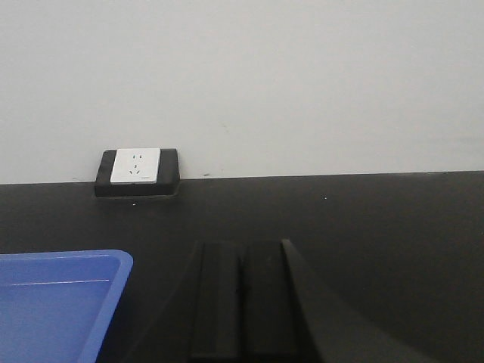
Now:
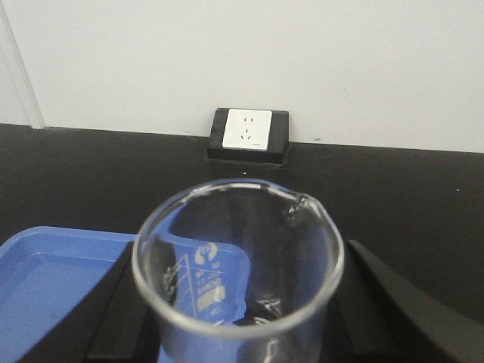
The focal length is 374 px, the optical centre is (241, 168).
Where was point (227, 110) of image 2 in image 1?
[115, 150]
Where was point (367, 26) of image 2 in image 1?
[235, 70]
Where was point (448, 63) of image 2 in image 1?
[304, 98]
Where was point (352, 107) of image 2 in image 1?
[233, 141]
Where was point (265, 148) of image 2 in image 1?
[154, 180]
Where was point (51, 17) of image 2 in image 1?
out of view
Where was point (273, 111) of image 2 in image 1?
[161, 149]
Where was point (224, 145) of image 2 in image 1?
[112, 181]
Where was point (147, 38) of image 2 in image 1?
[29, 85]
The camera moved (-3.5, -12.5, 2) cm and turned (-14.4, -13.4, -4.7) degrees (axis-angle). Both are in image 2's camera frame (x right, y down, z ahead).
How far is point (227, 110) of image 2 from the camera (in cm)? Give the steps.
In image 1: (115, 150)
Lens distortion: small
With the camera's turn undone = (115, 150) rotated by (14.4, 13.4, 4.7) degrees = (209, 49)
Shift in y = 49 − 110 = -61 px
Pixels from centre = 49 − 168 = -119 px
Depth = (focal length × move down − pixels from centre × move ahead) / shift = (374 × (-12.5) − (-119) × 2) / (-61) = (-4675 − (-238)) / (-61) = -4437 / (-61) = 72.7 cm
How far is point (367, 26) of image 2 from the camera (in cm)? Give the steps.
In image 1: (235, 70)
Lens distortion: small
With the camera's turn undone = (235, 70) rotated by (14.4, 13.4, 4.7) degrees = (342, -41)
Shift in y = -41 − 26 = -67 px
Pixels from centre = -41 − 168 = -209 px
Depth = (focal length × move down − pixels from centre × move ahead) / shift = (374 × (-12.5) − (-209) × 2) / (-67) = (-4675 − (-418)) / (-67) = -4257 / (-67) = 63.5 cm
